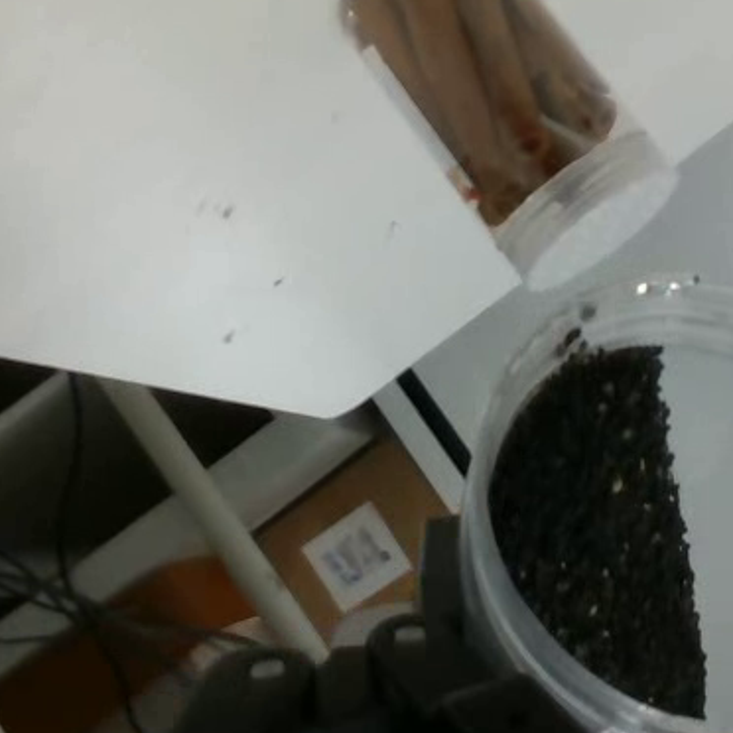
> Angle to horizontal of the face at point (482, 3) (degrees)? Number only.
86
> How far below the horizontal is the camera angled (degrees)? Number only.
16
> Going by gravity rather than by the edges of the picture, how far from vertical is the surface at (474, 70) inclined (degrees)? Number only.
0
